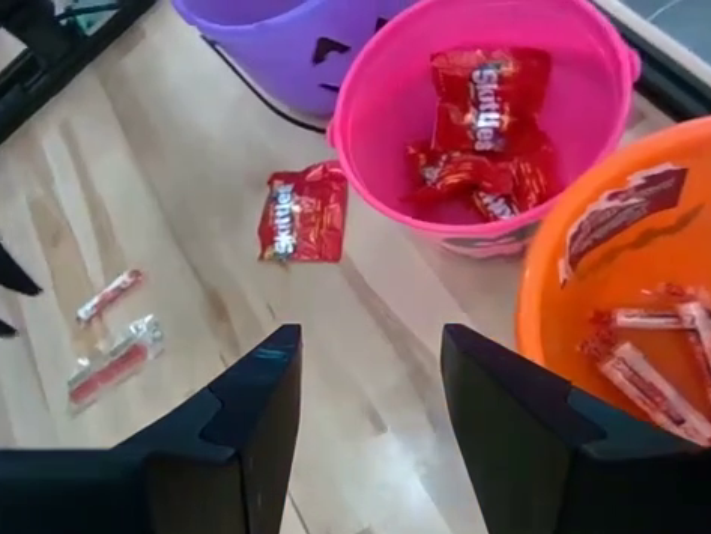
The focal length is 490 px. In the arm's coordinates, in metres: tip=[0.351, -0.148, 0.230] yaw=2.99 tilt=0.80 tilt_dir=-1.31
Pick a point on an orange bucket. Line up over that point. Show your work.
Orange bucket: pixel (692, 212)
Going straight down, the gripper lands at: (496, 418)
Offset right in the image ≈ 0.109 m
Offset up in the image ≈ 0.087 m
Image right, in the arm's axes = (cos(yaw), sin(yaw)) = (cos(2.99), sin(2.99)) = (-0.989, 0.151)
Image up, in the arm's axes = (-sin(yaw), cos(yaw)) = (-0.151, -0.989)
Move = offset right × image right + offset up × image up = 0.109 × (-0.989, 0.151) + 0.087 × (-0.151, -0.989) = (-0.121, -0.070) m
New position = tip + move = (0.351, -0.148) + (-0.121, -0.070) = (0.230, -0.218) m
Length of the move = √((-0.121)² + (-0.070)²) = 0.140 m
Lined up before moving (within 0.02 m)? 0.140 ≥ 0.02, so no
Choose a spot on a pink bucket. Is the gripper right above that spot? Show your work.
Pink bucket: pixel (388, 98)
Going straight down, the gripper lands at: (496, 418)
Offset right in the image ≈ -0.035 m
Offset up in the image ≈ 0.189 m
Image right, in the arm's axes = (cos(yaw), sin(yaw)) = (cos(2.99), sin(2.99)) = (-0.989, 0.151)
Image up, in the arm's axes = (-sin(yaw), cos(yaw)) = (-0.151, -0.989)
Move = offset right × image right + offset up × image up = -0.035 × (-0.989, 0.151) + 0.189 × (-0.151, -0.989) = (0.006, -0.192) m
New position = tip + move = (0.351, -0.148) + (0.006, -0.192) = (0.357, -0.340) m
Length of the move = √(0.006² + (-0.192)²) = 0.192 m
Lined up (within 0.02 m)? 0.192 ≥ 0.02, so no
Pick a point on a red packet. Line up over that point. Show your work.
Red packet: pixel (304, 211)
Going straight down, the gripper lands at: (496, 418)
Offset right in the image ≈ -0.127 m
Offset up in the image ≈ 0.161 m
Image right, in the arm's axes = (cos(yaw), sin(yaw)) = (cos(2.99), sin(2.99)) = (-0.989, 0.151)
Image up, in the arm's axes = (-sin(yaw), cos(yaw)) = (-0.151, -0.989)
Move = offset right × image right + offset up × image up = -0.127 × (-0.989, 0.151) + 0.161 × (-0.151, -0.989) = (0.101, -0.178) m
New position = tip + move = (0.351, -0.148) + (0.101, -0.178) = (0.452, -0.326) m
Length of the move = √(0.101² + (-0.178)²) = 0.205 m
Lined up before moving (within 0.02 m)? 0.205 ≥ 0.02, so no
